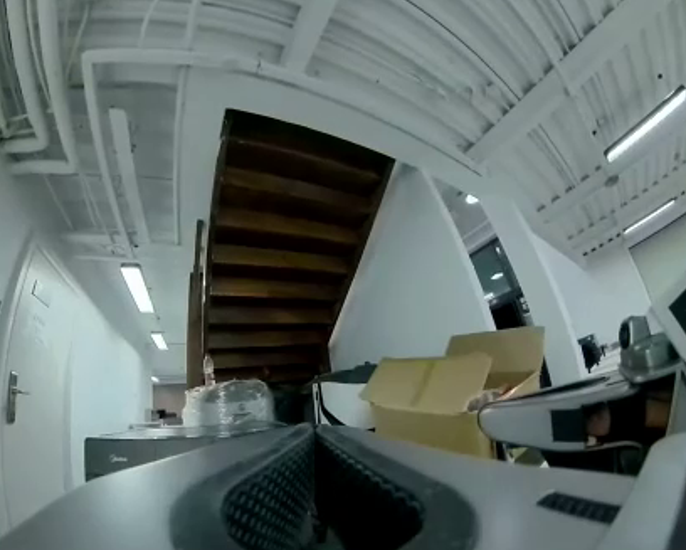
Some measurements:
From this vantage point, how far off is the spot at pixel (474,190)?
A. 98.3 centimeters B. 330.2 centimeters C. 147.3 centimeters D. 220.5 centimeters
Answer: D. 220.5 centimeters
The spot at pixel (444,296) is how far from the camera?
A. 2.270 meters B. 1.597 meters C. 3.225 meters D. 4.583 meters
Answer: B. 1.597 meters
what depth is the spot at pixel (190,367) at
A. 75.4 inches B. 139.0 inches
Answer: A. 75.4 inches
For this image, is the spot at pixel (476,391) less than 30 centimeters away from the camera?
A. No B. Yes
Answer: A. No
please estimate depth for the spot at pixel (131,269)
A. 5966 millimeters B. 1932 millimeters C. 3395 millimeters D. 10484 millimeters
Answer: B. 1932 millimeters
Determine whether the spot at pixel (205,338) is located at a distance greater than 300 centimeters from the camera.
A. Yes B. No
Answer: B. No
